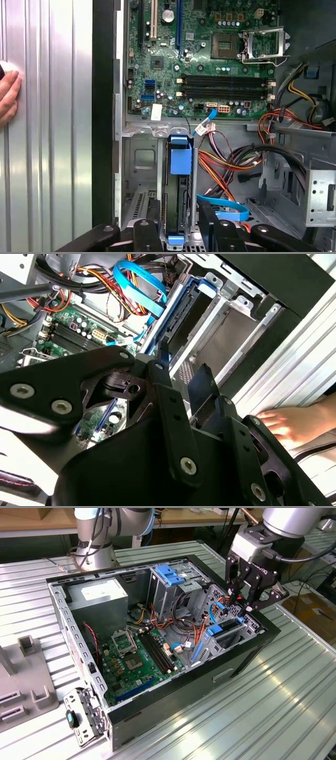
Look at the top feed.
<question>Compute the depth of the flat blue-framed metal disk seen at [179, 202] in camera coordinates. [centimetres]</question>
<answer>22 cm</answer>
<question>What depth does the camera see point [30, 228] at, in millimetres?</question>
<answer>375 mm</answer>
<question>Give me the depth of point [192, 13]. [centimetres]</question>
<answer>34 cm</answer>
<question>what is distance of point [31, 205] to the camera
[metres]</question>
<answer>0.37 m</answer>
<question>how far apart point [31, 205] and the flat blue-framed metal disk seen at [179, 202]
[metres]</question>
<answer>0.31 m</answer>
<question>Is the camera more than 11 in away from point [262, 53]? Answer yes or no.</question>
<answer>Yes</answer>
